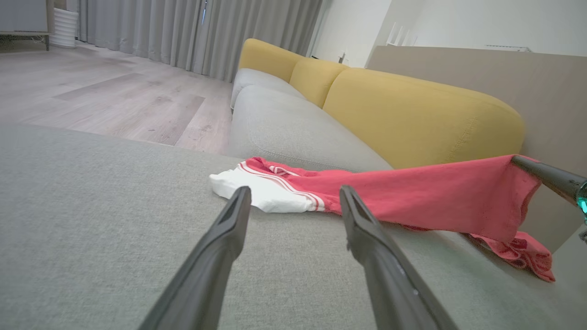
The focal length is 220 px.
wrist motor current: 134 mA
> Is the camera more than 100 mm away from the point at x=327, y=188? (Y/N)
Y
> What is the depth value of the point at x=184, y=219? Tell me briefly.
Close to 227 mm.
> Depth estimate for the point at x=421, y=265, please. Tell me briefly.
I'd estimate 282 mm.
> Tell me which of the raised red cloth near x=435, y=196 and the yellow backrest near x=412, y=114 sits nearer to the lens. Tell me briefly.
Closer: the raised red cloth
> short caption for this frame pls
Gripper lifting red and white fabric
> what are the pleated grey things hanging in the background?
Curtains
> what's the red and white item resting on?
Grey sofa seat
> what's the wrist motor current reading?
The wrist motor current reads 134 mA.
